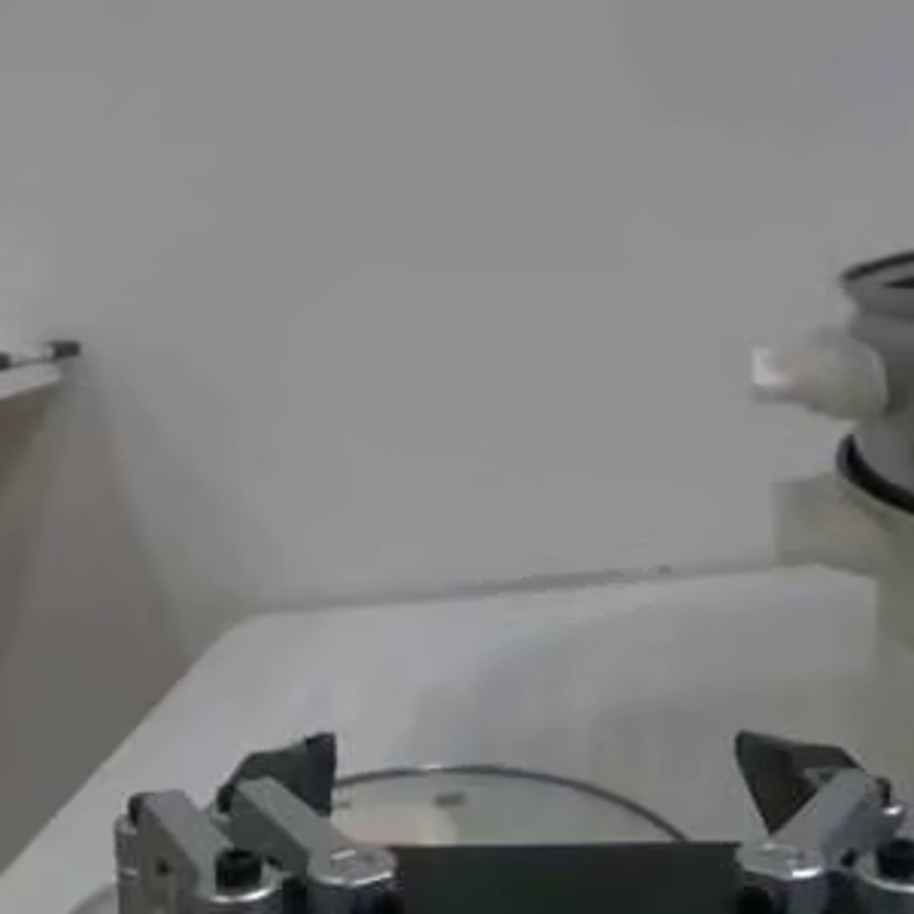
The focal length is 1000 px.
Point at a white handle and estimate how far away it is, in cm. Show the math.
Position in the image: (824, 371)
Endpoints: (754, 375), (885, 375)
Apparent size = 885 - 754 = 131 px
True size ≈ 4.5 cm
Distance = focal length * true size / apparent size = 1000 * 4.5 / 131 = 34.4 cm
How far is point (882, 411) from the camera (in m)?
0.339
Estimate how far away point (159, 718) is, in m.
0.594
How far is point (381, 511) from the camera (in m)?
0.716
